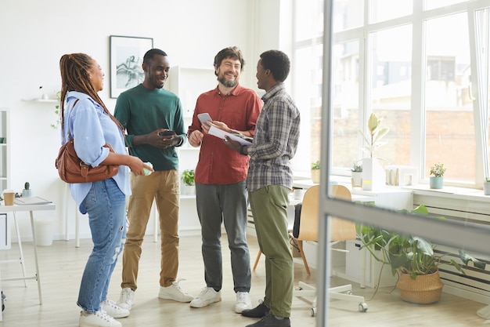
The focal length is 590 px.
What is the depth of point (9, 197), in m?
3.58
